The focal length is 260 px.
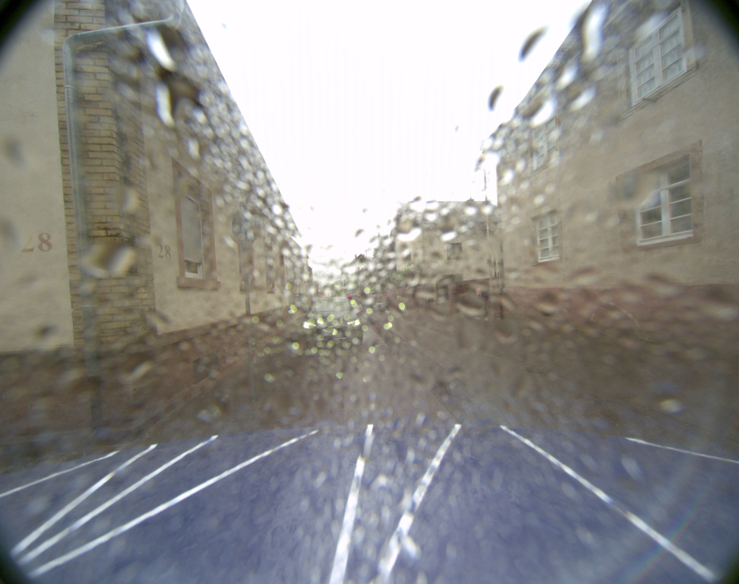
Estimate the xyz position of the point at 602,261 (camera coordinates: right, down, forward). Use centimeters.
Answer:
(555, -80, 624)

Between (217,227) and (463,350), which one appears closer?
(217,227)

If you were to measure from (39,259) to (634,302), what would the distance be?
377 inches

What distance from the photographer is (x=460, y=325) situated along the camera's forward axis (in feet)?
34.9

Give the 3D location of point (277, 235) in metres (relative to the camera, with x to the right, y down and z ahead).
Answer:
(-4.47, -2.81, 12.43)

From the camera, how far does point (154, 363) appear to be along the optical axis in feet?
11.4

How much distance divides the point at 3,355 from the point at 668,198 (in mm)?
10308

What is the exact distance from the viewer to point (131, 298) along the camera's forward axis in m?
3.15

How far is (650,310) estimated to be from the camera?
17.3 ft

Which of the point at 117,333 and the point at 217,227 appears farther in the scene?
the point at 217,227

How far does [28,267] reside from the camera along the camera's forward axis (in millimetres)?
2773

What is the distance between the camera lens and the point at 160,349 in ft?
11.6

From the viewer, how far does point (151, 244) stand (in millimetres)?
3623

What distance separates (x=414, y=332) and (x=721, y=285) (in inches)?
280

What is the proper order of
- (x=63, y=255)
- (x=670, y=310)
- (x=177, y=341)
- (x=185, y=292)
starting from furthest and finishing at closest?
1. (x=670, y=310)
2. (x=185, y=292)
3. (x=177, y=341)
4. (x=63, y=255)

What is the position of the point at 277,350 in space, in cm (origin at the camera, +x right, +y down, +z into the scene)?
(-284, 170, 789)

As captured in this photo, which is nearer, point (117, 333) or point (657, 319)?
point (117, 333)

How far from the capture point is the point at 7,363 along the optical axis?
9.03ft

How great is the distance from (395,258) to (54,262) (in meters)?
28.7

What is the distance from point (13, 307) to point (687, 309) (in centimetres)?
971

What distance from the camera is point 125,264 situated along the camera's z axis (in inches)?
120

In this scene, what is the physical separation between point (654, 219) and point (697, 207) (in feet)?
4.42

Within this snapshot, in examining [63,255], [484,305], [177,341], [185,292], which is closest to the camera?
[63,255]
